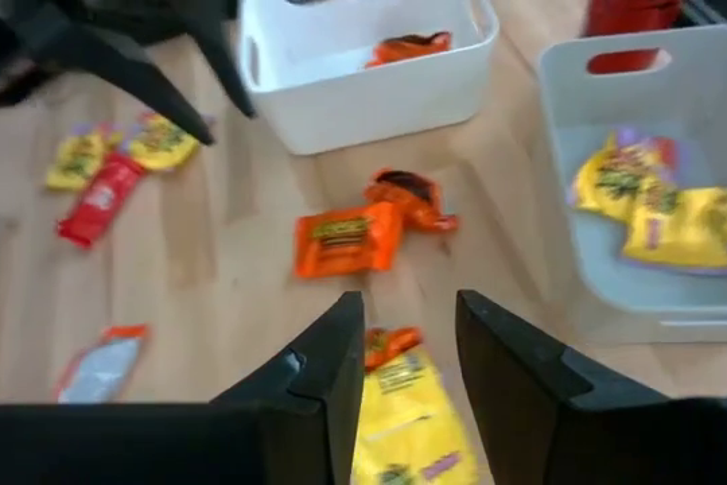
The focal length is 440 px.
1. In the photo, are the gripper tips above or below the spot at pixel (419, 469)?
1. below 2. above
2
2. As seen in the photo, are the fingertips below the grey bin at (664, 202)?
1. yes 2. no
1
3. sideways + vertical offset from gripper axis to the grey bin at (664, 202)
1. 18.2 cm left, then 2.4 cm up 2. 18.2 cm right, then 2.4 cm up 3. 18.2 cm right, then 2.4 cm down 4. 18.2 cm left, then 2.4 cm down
3
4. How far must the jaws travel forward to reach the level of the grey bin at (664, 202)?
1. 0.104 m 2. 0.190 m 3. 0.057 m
2
